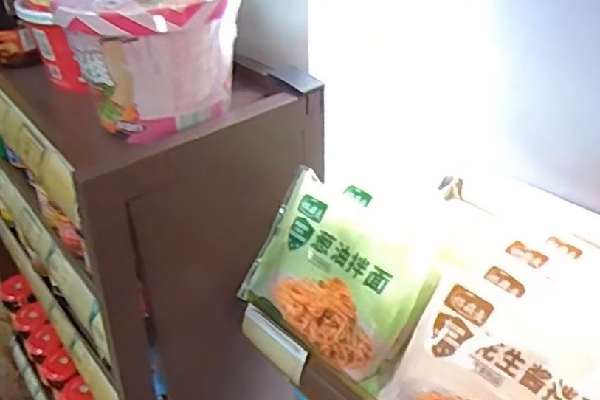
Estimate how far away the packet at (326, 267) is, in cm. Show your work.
Edge pixels: (266, 239), (417, 322)
Real size ~ 14.6 cm
Apparent size = sqrt((417 - 266)**2 + (322 - 239)**2) = 172 px
Focal length ~ 590 px
Distance = focal length * real size / apparent size = 590 * 14.6 / 172 = 50.1 cm
